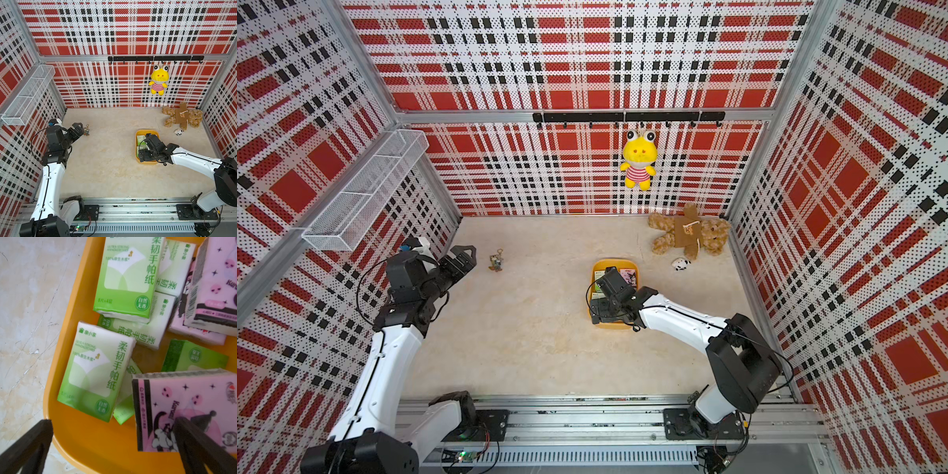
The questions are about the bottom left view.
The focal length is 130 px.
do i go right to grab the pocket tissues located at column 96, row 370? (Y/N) N
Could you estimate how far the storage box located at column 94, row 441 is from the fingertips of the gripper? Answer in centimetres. 5.0 centimetres
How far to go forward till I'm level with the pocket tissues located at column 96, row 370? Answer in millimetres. 38 millimetres
